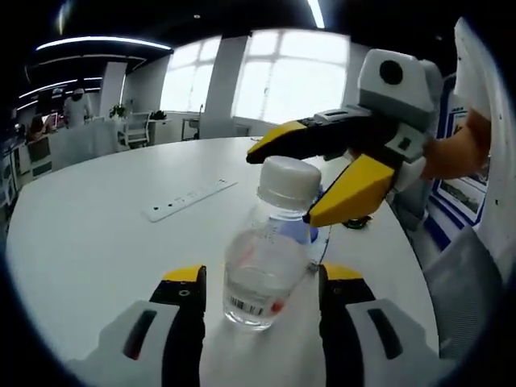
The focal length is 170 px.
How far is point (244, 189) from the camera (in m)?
0.474
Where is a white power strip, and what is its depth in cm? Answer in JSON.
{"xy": [156, 213], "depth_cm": 28.7}
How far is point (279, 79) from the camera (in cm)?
223.2
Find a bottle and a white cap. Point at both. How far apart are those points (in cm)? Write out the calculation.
Bottle: pixel (268, 260), depth ≈ 8.7 cm
White cap: pixel (289, 181), depth ≈ 7.7 cm
Offset across the image ≈ 4.3 cm
Depth offset = 8.7 - 7.7 = 1.0 cm
Total distance = √(offset across the image² + depth offset²) = √(4.3² + 1.0²) = 4.4 cm
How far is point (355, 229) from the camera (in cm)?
37.9
